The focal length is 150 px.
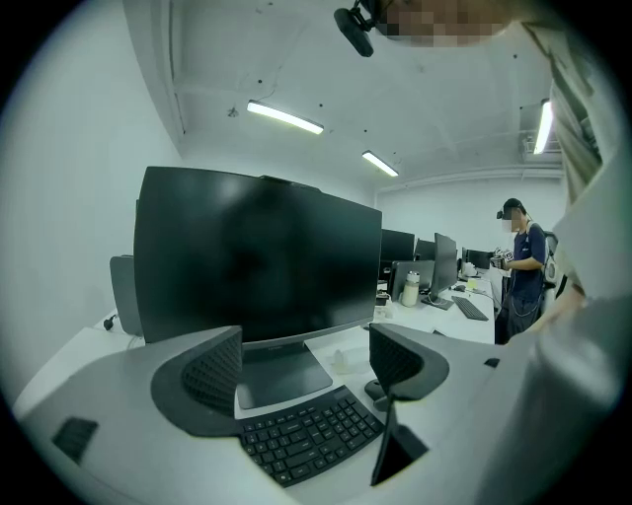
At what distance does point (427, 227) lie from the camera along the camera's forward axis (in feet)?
10.85

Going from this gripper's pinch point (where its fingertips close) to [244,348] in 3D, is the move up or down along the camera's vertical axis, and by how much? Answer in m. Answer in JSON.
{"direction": "down", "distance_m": 0.128}

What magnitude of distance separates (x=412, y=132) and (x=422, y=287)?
313.8 cm

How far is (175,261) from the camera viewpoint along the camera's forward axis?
185mm

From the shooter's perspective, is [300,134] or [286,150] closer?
[300,134]

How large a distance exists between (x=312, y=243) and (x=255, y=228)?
0.374 ft

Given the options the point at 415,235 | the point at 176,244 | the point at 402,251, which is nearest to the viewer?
the point at 176,244

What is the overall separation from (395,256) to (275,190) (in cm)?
105.8

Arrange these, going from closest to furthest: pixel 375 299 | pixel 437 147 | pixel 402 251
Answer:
pixel 375 299, pixel 402 251, pixel 437 147

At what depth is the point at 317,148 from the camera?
3.08 metres

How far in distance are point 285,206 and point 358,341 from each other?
1.609 feet

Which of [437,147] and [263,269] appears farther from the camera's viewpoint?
[437,147]

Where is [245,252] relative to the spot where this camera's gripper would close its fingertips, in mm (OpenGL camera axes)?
(-124, 55, -129)

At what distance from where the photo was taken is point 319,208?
303mm

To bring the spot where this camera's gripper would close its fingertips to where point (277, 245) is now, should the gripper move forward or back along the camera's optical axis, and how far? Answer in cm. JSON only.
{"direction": "forward", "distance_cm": 15.6}

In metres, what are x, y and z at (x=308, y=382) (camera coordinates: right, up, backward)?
(-0.013, -0.299, -0.281)

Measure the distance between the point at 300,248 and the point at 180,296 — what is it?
229 millimetres

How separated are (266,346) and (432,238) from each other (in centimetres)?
431.3

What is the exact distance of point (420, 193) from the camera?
3.41m

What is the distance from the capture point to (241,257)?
236 mm

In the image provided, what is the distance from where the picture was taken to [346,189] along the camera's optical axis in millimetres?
3983

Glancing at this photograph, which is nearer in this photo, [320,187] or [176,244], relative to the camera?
[176,244]

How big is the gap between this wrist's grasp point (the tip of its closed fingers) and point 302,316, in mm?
203

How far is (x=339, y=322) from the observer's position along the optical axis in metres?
0.34

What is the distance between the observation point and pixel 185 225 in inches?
7.49

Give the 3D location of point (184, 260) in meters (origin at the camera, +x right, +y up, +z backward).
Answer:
(-0.205, -0.012, -0.192)

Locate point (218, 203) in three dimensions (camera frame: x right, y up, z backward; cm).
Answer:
(-15.6, 8.1, -21.4)
